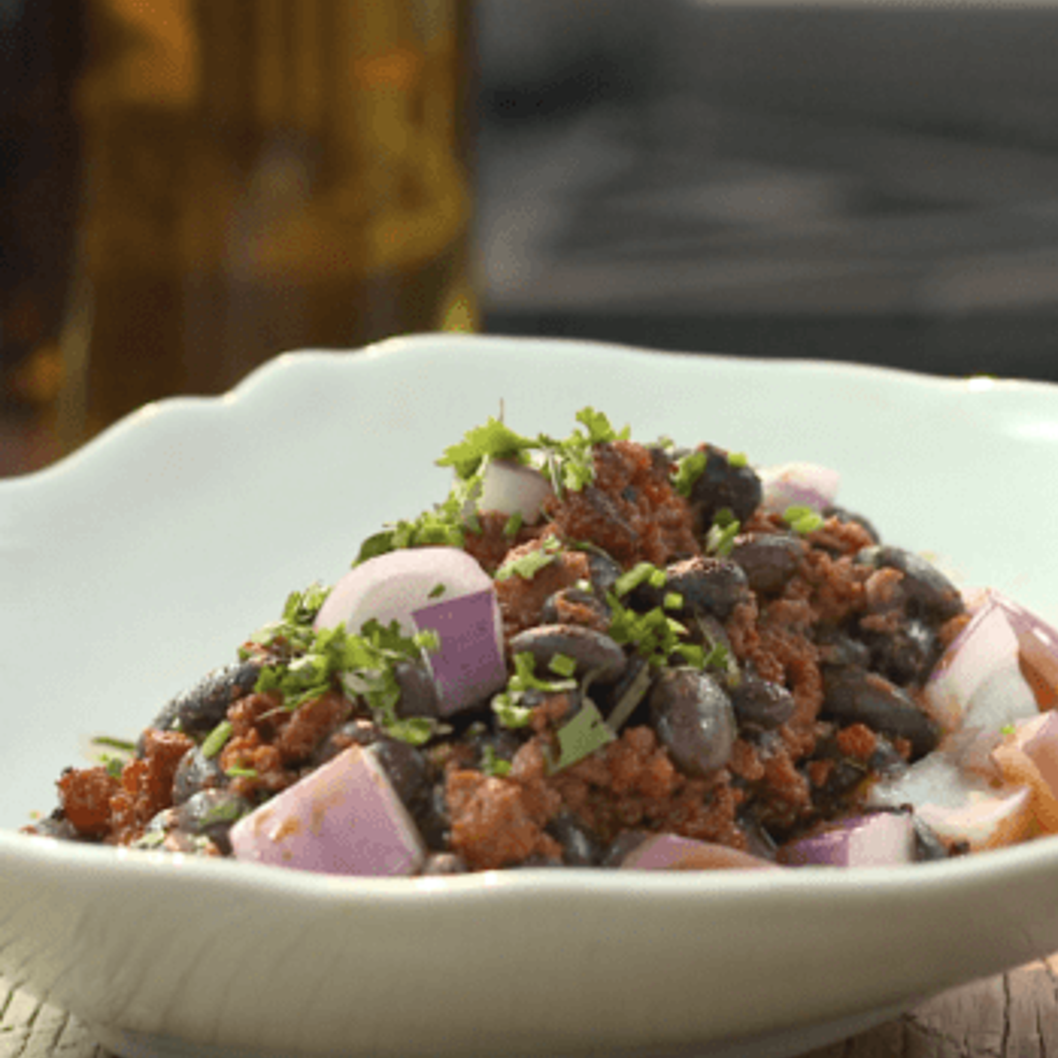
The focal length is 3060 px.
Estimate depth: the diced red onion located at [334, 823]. approximately 0.324 m
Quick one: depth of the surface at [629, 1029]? approximately 0.298 m
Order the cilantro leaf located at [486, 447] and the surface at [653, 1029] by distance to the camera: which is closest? the surface at [653, 1029]
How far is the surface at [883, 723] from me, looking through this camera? approximately 0.373 m
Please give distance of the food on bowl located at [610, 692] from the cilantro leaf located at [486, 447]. approximately 0.047 m
